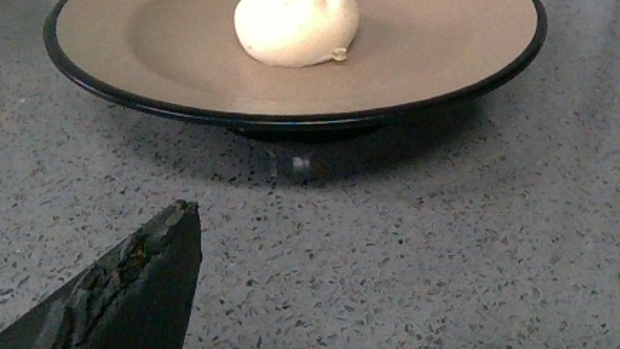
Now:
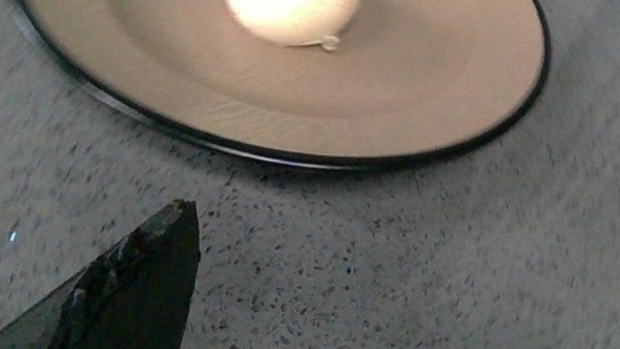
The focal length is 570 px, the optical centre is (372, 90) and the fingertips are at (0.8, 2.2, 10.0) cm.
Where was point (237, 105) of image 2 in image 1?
[262, 102]
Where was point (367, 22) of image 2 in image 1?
[371, 37]
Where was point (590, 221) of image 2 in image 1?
out of view
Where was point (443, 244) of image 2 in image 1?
[490, 205]
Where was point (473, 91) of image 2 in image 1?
[479, 58]
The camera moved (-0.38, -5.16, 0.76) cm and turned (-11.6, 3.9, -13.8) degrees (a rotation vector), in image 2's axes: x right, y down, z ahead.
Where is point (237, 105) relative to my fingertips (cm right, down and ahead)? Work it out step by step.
Same point in image 1: (262, 102)
Lens distortion: small
Corrected for the turn = (262, 102) rotated by (11.6, -3.9, 13.8) degrees = (233, -47)
Disparity in y = -47 - 105 = -152 px
Pixels from centre = -47 - 90 = -137 px
Depth = (focal length * move down - pixels from centre * move ahead) / disparity = (570 * (-5.16) - (-137) * 0.76) / (-152) = (-2941.2 - (-104.12)) / (-152) = -2837.08 / (-152) = 18.7 cm
Right of the camera = (x - centre x) * depth / focal length = (237 - 372) * 18.7 / 570 = -4.4 cm
Down from the camera = (y - centre y) * depth / focal length = (105 - 90) * 18.7 / 570 = 0.5 cm
Offset = (right, down, depth) - fingertips = (-4.4, 0.5, 18.7) - (0.8, 2.2, 10.0) = (-5.2, -1.7, 8.7) cm
Between the fingers? no
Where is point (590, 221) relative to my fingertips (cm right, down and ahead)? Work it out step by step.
Same point in image 1: out of view, so can't triangulate
Estimated depth: about 24.7 cm
Right of the camera = (x - centre x) * depth / focal length = (590 - 372) * 24.7 / 570 = 9.4 cm
Down from the camera = (y - centre y) * depth / focal length = (221 - 90) * 24.7 / 570 = 5.7 cm
Offset = (right, down, depth) - fingertips = (9.4, 5.7, 24.7) - (0.8, 2.2, 10.0) = (8.6, 3.5, 14.7) cm
Between the fingers? no
